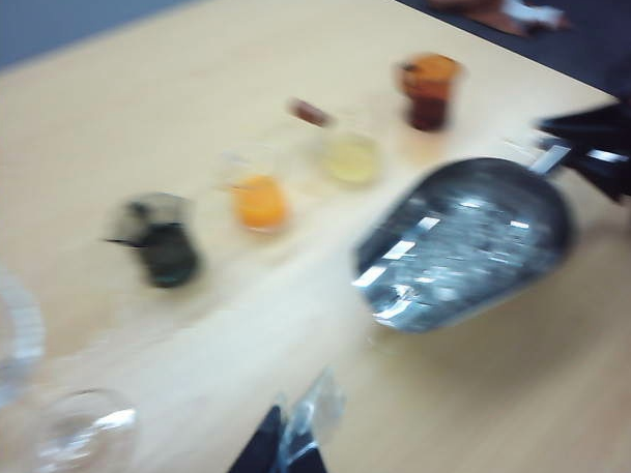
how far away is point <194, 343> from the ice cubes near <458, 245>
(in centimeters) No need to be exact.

Straight line: 22 cm.

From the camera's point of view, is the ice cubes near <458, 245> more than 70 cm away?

nope

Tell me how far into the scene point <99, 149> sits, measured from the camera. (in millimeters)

538 mm.

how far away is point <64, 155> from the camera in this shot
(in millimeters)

534 mm, roughly.

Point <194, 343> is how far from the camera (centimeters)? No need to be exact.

Roughly 37 cm.

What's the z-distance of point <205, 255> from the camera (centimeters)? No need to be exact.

That's 43 cm.

